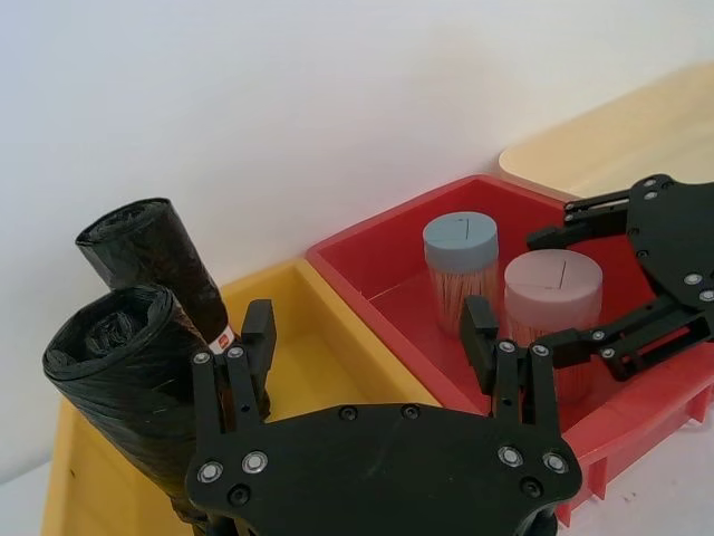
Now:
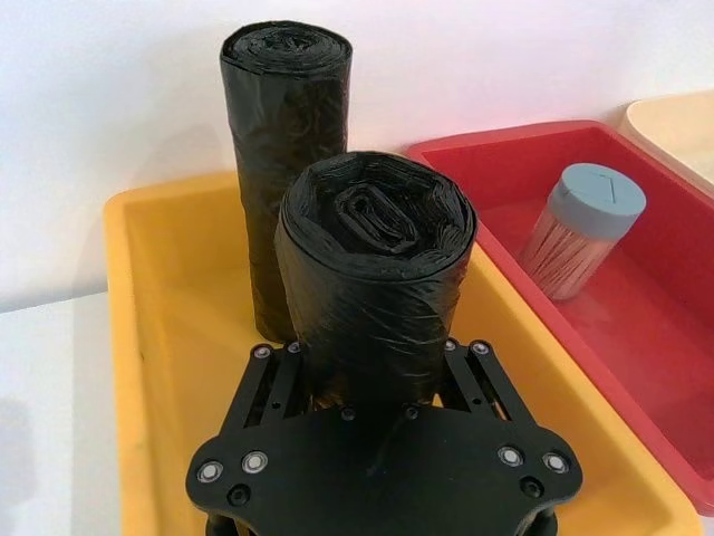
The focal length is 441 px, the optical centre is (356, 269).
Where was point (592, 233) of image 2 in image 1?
[461, 270]
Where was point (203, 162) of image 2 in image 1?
hidden
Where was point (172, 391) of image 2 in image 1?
[129, 508]
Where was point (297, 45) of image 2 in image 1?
[132, 215]
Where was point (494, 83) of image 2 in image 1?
[354, 179]
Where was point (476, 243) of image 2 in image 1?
[351, 310]
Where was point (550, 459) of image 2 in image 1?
on the gripper
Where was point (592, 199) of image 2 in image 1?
[448, 242]
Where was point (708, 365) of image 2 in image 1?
hidden
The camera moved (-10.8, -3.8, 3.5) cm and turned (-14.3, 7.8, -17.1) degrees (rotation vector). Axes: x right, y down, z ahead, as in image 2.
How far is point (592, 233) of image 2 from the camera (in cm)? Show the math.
In image 1: (461, 270)
Lens distortion: small
With the camera's turn undone = (461, 270) rotated by (14.3, -7.8, 17.1) degrees = (413, 183)
Parallax in x = 413 - 592 = -179 px
Pixels from centre = 413 - 356 = 57 px
Depth = (focal length × move right - pixels from centre × move ahead) / parallax = (441 × (-10.8) - 57 × 3.5) / (-179) = (-4762.8 - 199.5) / (-179) = -4962.3 / (-179) = 27.7 cm
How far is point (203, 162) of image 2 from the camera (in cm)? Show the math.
In image 1: hidden, so can't triangulate
Depth ≈ 26.6 cm
